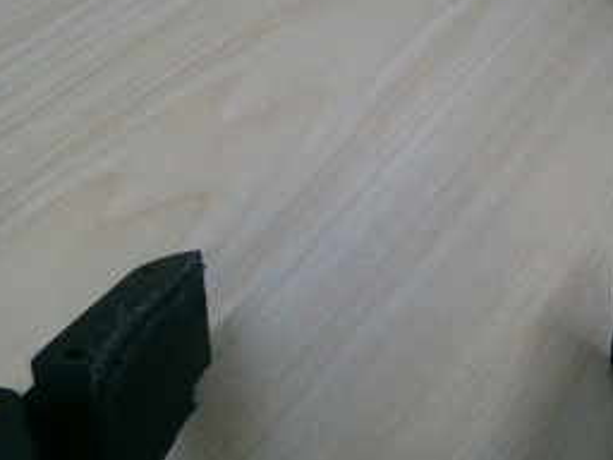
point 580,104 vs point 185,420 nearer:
point 185,420
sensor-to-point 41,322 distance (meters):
0.113
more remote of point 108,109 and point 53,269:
point 108,109
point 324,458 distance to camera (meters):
0.094
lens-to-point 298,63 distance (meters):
0.144
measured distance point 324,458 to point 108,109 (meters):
0.102
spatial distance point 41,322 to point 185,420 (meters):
0.041
